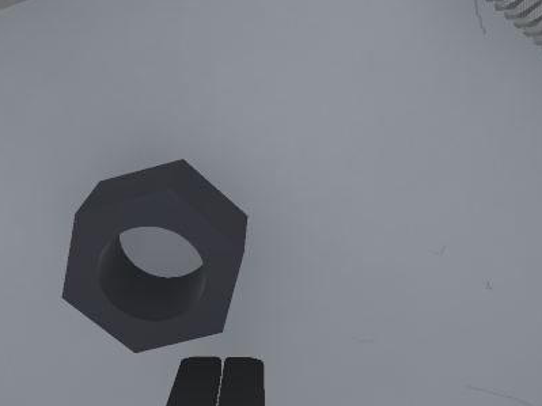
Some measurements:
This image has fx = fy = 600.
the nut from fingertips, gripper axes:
0.013 m left; 0.016 m up; 0.002 m back
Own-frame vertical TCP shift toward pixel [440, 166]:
up
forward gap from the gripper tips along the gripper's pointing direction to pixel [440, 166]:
0.006 m
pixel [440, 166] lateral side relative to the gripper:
right
